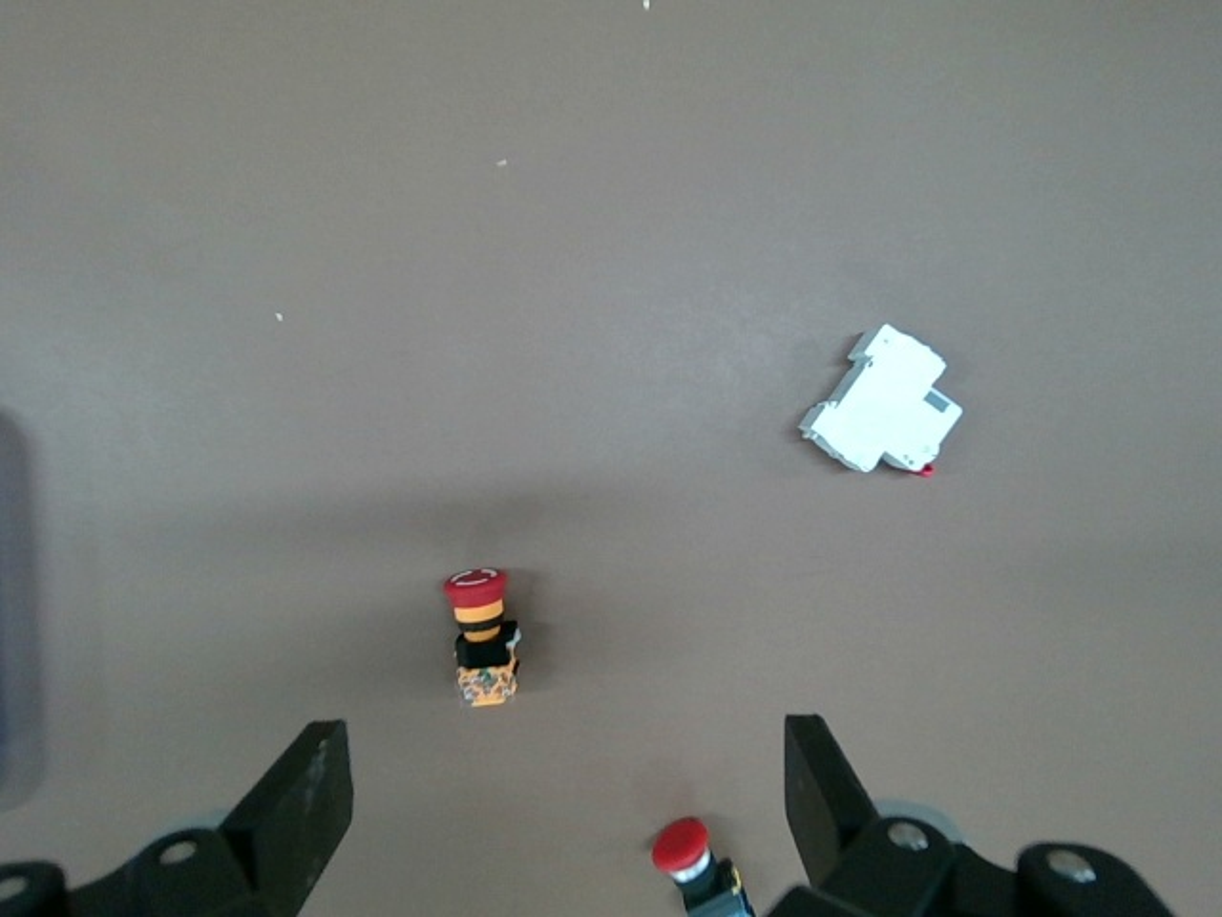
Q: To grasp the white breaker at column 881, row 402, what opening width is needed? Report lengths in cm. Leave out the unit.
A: 6.7
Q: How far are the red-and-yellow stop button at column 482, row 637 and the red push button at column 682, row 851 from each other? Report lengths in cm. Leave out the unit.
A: 17.9
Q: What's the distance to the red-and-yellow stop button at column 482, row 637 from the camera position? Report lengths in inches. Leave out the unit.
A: 17.3
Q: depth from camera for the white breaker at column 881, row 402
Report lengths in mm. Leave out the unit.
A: 419
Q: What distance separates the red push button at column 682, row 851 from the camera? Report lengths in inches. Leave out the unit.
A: 17.6
